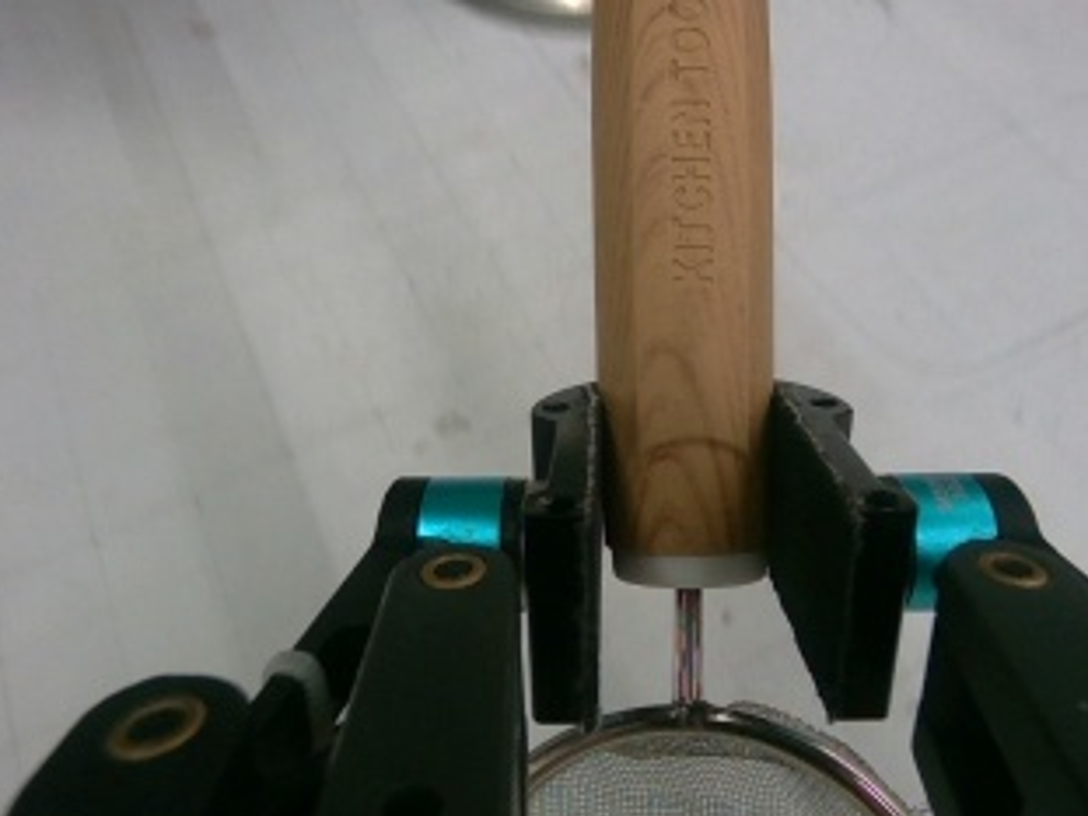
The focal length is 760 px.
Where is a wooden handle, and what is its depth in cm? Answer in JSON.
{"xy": [680, 47], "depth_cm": 9.6}
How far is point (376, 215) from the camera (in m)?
0.230
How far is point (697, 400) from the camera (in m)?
0.097
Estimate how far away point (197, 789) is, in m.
0.048
